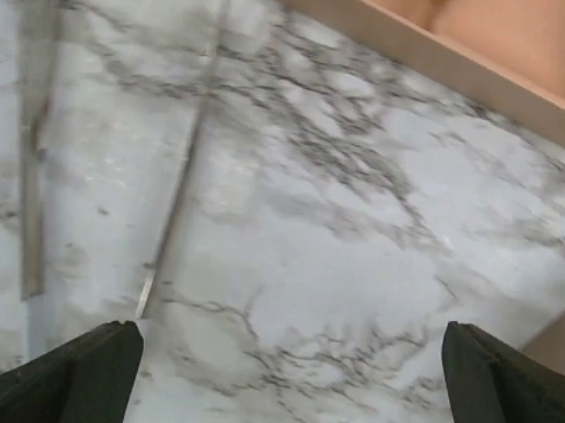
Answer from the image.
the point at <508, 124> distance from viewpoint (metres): 0.286
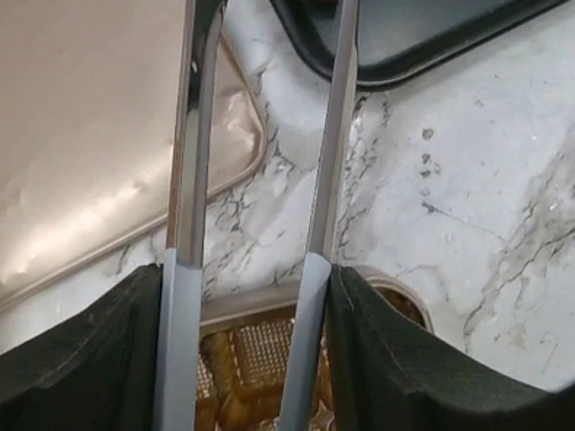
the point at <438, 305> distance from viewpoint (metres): 0.277
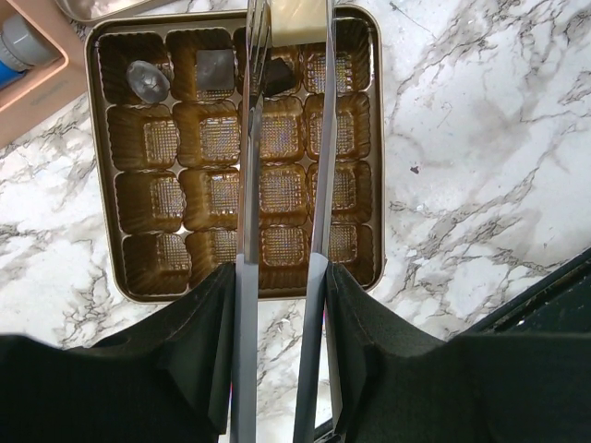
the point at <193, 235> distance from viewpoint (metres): 0.274
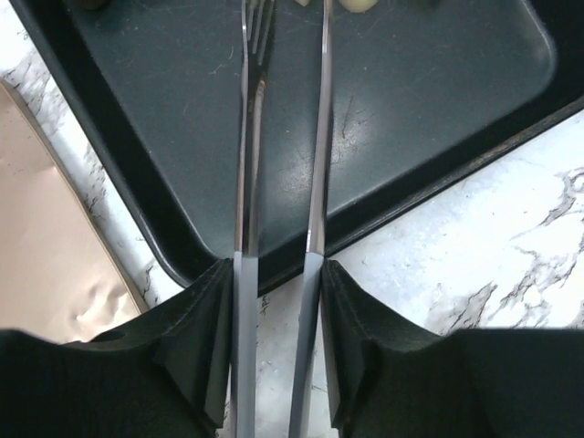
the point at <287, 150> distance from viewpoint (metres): 0.188
